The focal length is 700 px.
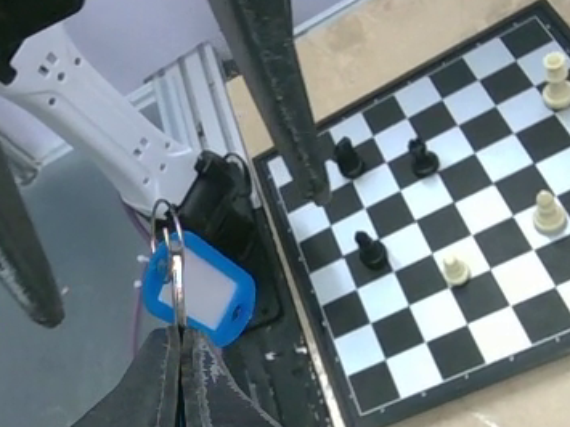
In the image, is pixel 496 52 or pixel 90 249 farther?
pixel 90 249

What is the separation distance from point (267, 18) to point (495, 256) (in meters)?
0.499

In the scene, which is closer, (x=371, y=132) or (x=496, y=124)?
(x=496, y=124)

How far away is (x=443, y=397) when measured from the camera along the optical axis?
22.15 inches

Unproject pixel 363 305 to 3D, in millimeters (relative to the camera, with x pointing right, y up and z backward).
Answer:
(67, -82, -624)

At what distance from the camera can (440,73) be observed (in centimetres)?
70.9

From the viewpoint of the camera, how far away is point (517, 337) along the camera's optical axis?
56.2cm

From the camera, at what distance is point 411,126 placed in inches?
27.32

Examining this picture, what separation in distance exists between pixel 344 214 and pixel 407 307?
0.115 metres

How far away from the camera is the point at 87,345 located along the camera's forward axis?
2.434ft

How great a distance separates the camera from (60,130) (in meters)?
0.502

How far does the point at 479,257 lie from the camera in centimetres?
60.4

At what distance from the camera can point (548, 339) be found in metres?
0.553

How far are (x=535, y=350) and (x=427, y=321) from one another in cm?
8.4

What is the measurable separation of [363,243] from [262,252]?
0.123m

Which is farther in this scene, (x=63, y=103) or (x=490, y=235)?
(x=490, y=235)

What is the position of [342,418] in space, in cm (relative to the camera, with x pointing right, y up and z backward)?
(4.8, -17.6, -60.2)

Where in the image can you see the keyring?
[196, 291]
